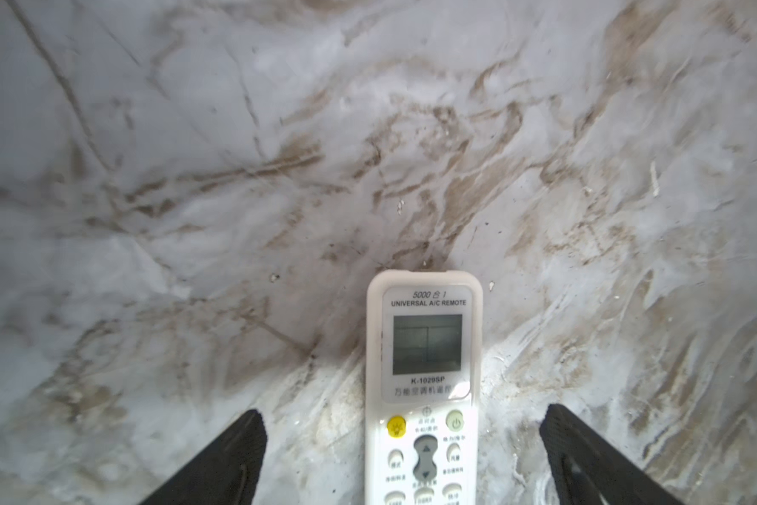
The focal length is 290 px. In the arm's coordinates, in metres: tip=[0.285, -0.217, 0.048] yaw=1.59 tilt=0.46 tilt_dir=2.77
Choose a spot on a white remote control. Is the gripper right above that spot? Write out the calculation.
White remote control: pixel (422, 392)
Going straight down, the gripper lands at: (390, 394)
Gap right in the image ≈ 0.014 m
Gap up in the image ≈ 0.000 m
Image right, in the arm's axes = (cos(yaw), sin(yaw)) = (cos(1.59), sin(1.59)) = (-0.019, 1.000)
Image up, in the arm's axes = (-sin(yaw), cos(yaw)) = (-1.000, -0.019)
Move = gap right × image right + gap up × image up = 0.014 × (-0.019, 1.000) + 0.000 × (-1.000, -0.019) = (0.000, 0.014) m
New position = tip + move = (0.285, -0.217) + (0.000, 0.014) = (0.285, -0.203) m
Length of the move = √(0.000² + 0.014²) = 0.014 m
Lined up (within 0.02 m)? 0.014 < 0.02, so yes
